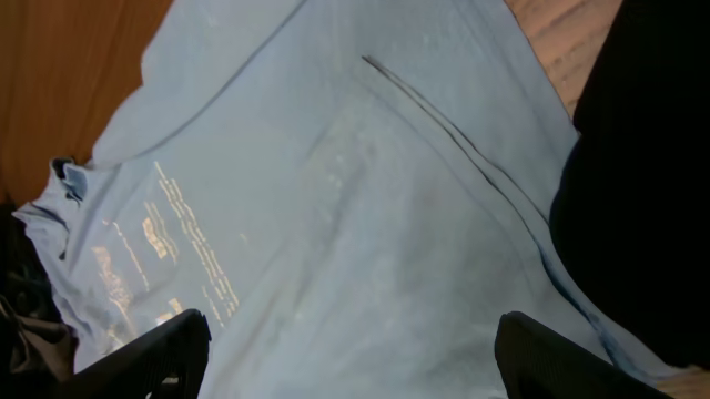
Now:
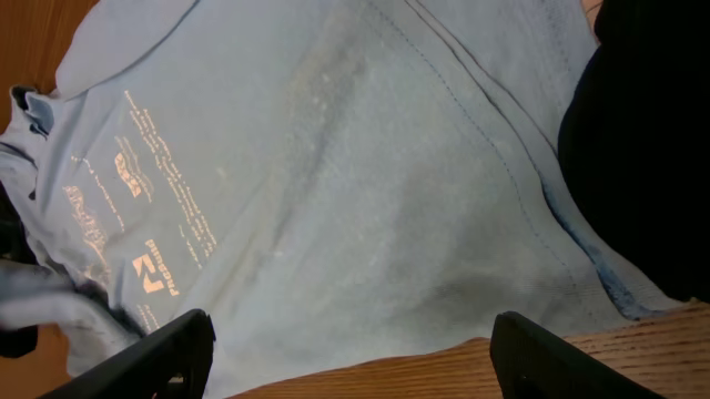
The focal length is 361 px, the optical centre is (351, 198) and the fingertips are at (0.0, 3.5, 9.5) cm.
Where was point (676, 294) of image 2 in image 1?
[675, 361]
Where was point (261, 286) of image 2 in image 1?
[282, 346]
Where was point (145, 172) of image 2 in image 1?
[171, 235]
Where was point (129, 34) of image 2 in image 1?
[161, 116]
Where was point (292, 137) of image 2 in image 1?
[309, 209]
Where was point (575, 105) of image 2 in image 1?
[563, 190]
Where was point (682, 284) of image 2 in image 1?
[682, 350]
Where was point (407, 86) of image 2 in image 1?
[414, 166]
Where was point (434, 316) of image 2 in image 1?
[450, 378]
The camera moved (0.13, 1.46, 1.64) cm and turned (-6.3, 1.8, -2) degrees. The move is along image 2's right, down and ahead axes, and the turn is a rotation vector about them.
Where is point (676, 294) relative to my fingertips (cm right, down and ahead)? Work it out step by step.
Match in image 1: (675, 361)
Lens distortion: small
Corrected for the turn = (675, 361) rotated by (6.3, -1.8, 2) degrees = (637, 322)
Shift in x = 637 - 676 = -39 px
Pixels from centre = 637 - 351 = 286 px
Depth = (focal length × move right - pixels from centre × move ahead) / shift = (361 × 0.13 - 286 × 1.64) / (-39) = (46.93 - 469.04) / (-39) = -422.11 / (-39) = 10.8 cm
Right of the camera = (x - centre x) × depth / focal length = (676 - 351) × 10.8 / 361 = 9.7 cm
Down from the camera = (y - centre y) × depth / focal length = (294 - 198) × 10.8 / 361 = 2.9 cm
Offset = (right, down, depth) - fingertips = (9.7, 2.9, 10.8) - (0.0, 3.5, 9.5) = (9.7, -0.6, 1.3) cm
Would closing now pinch that exact spot? no
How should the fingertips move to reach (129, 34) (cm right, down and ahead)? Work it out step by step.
Match in image 1: (161, 116)
Lens distortion: small
Corrected for the turn = (161, 116) rotated by (6.3, -1.8, 2) degrees = (143, 64)
Shift in y = 64 - 34 = 30 px
Pixels from centre = 64 - 198 = -134 px
Depth = (focal length × move down - pixels from centre × move ahead) / shift = (361 × 1.46 - (-134) × 1.64) / 30 = (527.06 - (-219.76)) / 30 = 746.82 / 30 = 24.9 cm
Right of the camera ≈ -15.6 cm
Down from the camera ≈ -11.4 cm
Offset = (right, down, depth) - fingertips = (-15.6, -11.4, 24.9) - (0.0, 3.5, 9.5) = (-15.6, -14.9, 15.4) cm
Would closing now pinch that exact spot? no
